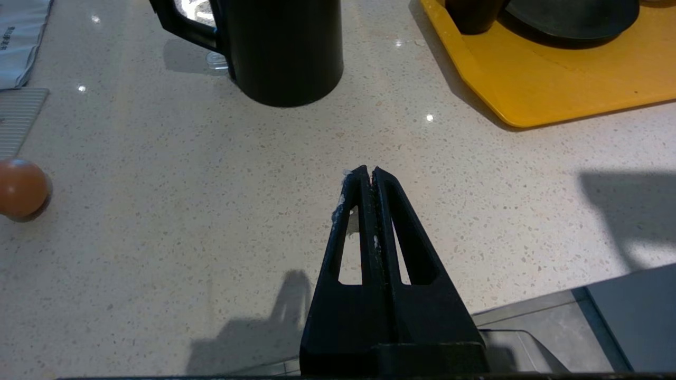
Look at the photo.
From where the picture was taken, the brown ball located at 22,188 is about 30 centimeters away.
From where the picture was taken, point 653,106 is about 40 centimeters away.
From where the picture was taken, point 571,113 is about 38 centimeters away.
